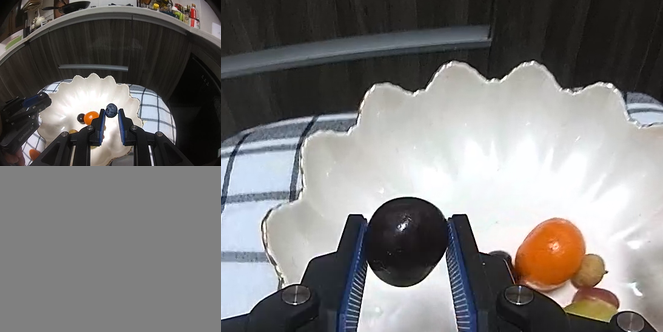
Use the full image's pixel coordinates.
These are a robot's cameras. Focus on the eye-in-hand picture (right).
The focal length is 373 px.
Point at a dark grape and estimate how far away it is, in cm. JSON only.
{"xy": [408, 249], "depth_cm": 10.7}
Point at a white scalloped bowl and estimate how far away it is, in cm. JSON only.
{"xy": [533, 142], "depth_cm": 27.6}
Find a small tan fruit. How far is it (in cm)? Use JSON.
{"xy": [591, 268], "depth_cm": 19.6}
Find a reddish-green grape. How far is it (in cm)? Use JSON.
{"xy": [593, 304], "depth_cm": 16.3}
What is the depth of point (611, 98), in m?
0.250
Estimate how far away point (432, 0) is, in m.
0.518
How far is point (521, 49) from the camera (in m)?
0.593
